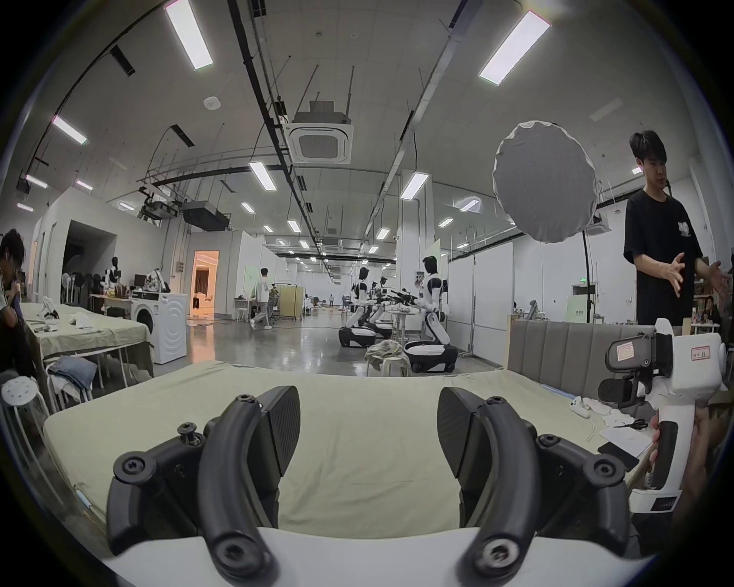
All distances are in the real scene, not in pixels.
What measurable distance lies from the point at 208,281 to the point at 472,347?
8120 millimetres

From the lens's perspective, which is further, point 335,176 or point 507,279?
point 335,176

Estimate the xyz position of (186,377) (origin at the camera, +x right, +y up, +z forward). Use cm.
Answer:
(-86.5, -39.8, 75.5)

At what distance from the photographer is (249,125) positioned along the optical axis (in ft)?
12.06

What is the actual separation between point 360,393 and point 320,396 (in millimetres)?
186

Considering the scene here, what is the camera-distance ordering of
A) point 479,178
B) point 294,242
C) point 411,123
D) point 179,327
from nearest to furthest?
point 179,327
point 411,123
point 479,178
point 294,242

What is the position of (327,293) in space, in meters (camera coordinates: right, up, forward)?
(-1.531, 0.043, 8.182)

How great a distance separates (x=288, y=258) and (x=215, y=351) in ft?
18.60

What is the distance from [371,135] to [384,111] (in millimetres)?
941

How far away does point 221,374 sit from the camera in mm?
901

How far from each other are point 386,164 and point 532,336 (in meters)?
6.56

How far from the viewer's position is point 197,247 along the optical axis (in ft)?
19.81

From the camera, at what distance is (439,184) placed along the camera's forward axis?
6901mm

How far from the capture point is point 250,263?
7111 millimetres

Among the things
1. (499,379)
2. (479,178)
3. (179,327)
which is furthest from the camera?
(479,178)

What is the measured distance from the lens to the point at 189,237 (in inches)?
232.57

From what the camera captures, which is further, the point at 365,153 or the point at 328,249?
the point at 328,249

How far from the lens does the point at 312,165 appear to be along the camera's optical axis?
6.09 m

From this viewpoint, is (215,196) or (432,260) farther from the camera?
(215,196)

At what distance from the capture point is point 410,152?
17.283ft

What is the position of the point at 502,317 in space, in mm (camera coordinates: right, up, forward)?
(1925, -322, 2701)

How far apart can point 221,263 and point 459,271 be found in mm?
7156

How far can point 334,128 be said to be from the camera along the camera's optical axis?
96.80 inches
